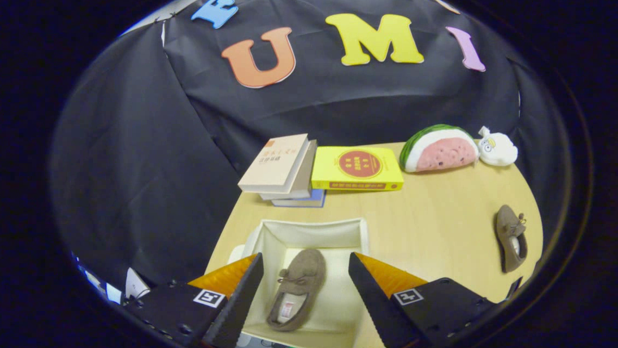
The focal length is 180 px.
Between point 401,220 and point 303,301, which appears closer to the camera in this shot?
point 303,301

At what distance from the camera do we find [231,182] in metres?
0.972

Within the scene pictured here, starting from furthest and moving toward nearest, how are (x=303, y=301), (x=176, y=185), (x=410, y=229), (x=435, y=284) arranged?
(x=176, y=185)
(x=410, y=229)
(x=303, y=301)
(x=435, y=284)

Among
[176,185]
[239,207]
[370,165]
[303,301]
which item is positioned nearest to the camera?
[303,301]

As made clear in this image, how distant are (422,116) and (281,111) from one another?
2.085ft

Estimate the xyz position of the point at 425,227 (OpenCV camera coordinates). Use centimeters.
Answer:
(29.0, 14.9, 34.6)

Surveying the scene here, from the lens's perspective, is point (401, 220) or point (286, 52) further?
point (286, 52)

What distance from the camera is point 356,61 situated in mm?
530

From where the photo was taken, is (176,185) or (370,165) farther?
(176,185)

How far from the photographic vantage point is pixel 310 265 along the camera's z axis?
315mm

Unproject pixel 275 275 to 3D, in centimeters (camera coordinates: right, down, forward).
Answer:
(-7.2, 24.6, 30.6)

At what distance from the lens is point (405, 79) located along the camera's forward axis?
532 millimetres

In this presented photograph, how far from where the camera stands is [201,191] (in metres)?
0.794

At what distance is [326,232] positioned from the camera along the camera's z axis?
288 mm

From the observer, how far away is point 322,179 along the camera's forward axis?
48.4cm

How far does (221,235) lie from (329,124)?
66.3 cm

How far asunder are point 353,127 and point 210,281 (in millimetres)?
768

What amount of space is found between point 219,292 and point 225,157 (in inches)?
38.53

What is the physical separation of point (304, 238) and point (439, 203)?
1.264 feet

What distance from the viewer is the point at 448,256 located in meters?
0.252

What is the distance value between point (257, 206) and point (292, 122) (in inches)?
17.61

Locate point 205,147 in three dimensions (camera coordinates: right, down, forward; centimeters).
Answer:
(-55.4, -16.9, 80.9)

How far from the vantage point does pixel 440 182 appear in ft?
1.433
